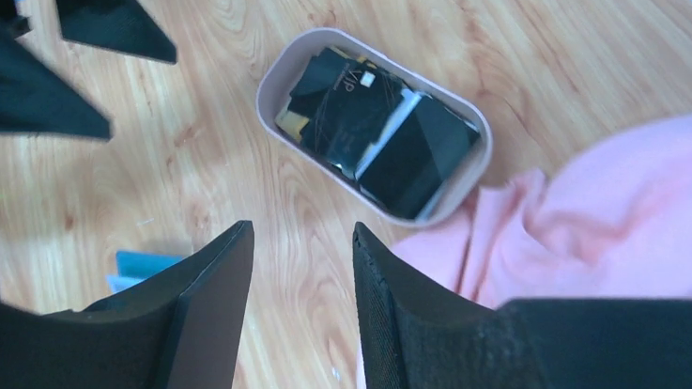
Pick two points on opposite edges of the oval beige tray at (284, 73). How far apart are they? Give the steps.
Actual size: about 19.0 cm
Edge pixels: (280, 53), (469, 191)
Size in the image = sqrt((469 - 280)^2 + (191 - 53)^2) = 234 px
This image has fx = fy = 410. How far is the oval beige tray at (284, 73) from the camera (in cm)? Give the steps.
Depth = focal length * actual size / size in the image = 410 * 19.0 / 234 = 33.3 cm
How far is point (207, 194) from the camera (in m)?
0.392
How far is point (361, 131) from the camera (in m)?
0.327
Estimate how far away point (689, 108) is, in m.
0.276
